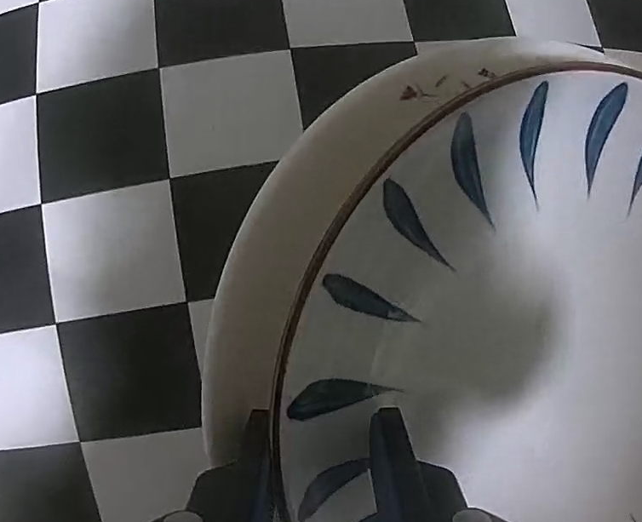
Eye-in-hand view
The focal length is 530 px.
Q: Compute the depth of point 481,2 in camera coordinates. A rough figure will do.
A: Somewhere near 0.18 m.
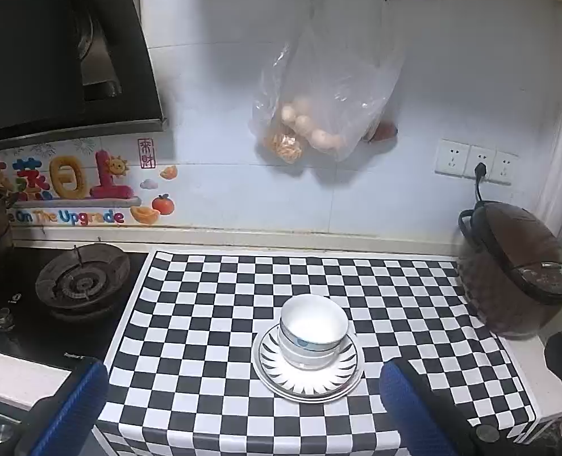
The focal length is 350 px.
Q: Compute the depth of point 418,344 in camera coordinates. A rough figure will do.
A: Somewhere near 0.66 m.
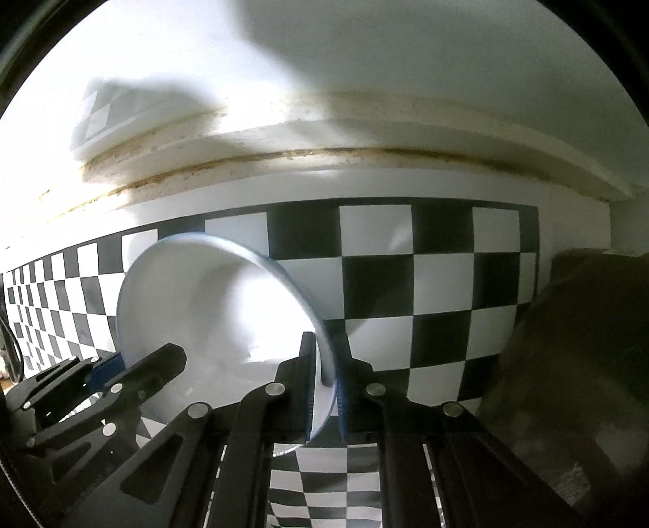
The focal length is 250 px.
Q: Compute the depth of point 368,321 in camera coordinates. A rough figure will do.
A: Somewhere near 0.16 m.
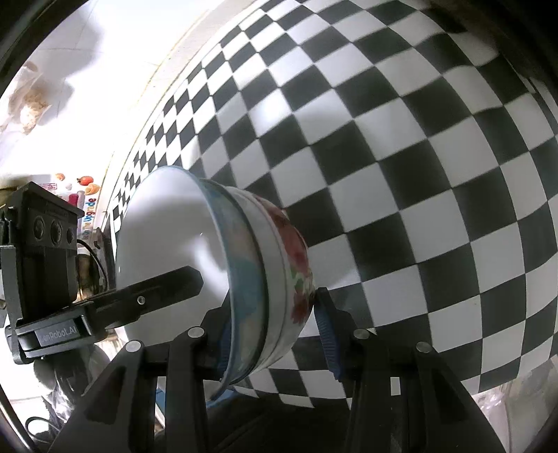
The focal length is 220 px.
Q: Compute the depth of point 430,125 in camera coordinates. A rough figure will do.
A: Somewhere near 0.12 m.
